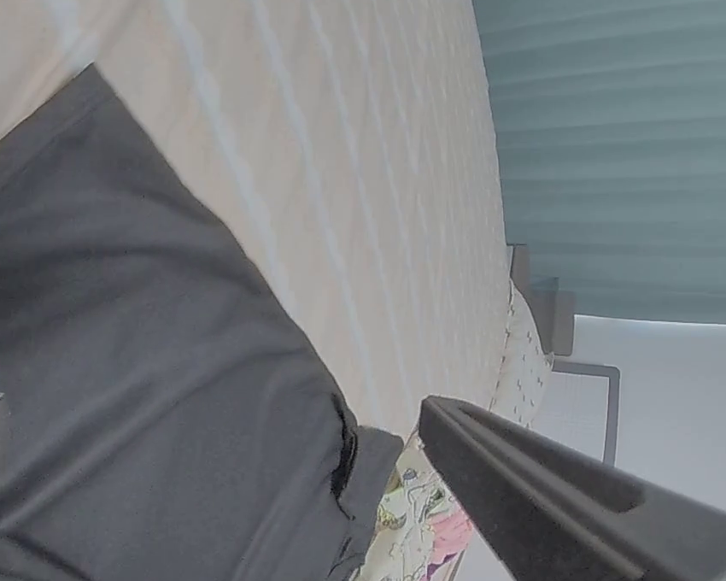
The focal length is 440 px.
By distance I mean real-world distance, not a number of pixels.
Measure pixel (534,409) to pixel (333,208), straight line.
about 160.1 cm
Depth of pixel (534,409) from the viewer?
about 173.9 cm
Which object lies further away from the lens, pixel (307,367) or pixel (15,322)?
pixel (307,367)
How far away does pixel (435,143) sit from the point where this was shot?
about 68.2 cm
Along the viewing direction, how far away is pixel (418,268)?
about 63.3 cm
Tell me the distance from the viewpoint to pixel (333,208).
about 39.0 cm
